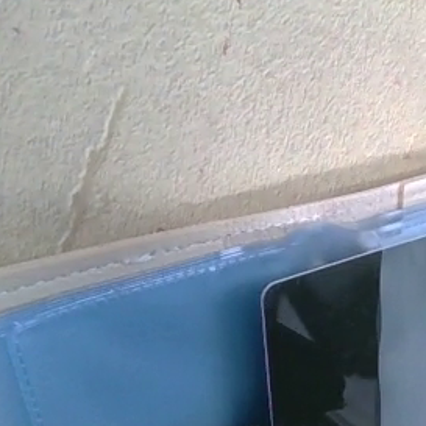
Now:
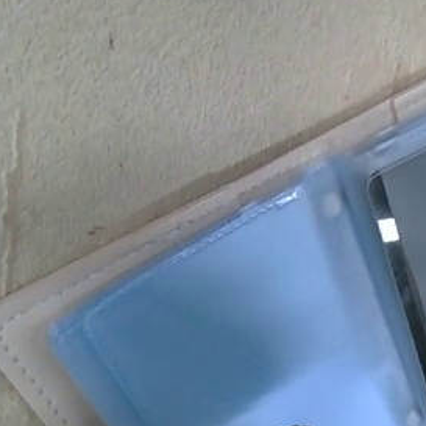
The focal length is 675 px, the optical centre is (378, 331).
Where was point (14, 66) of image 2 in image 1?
[131, 45]
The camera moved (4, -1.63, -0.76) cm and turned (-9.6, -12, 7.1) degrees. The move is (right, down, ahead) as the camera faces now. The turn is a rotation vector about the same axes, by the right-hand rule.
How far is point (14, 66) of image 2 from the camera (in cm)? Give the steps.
In image 1: (131, 45)
Lens distortion: small
Corrected for the turn = (131, 45) rotated by (9.6, 12, -7.1) degrees = (228, -51)
Parallax in x = 228 − 14 = 214 px
Pixels from centre = 228 − 378 = -150 px
Depth = (focal length × move right − pixels from centre × move ahead) ÷ parallax = (675 × 4 − (-150) × (-0.76)) ÷ 214 = (2700 − 114) ÷ 214 = 2586 ÷ 214 = 12.1 cm
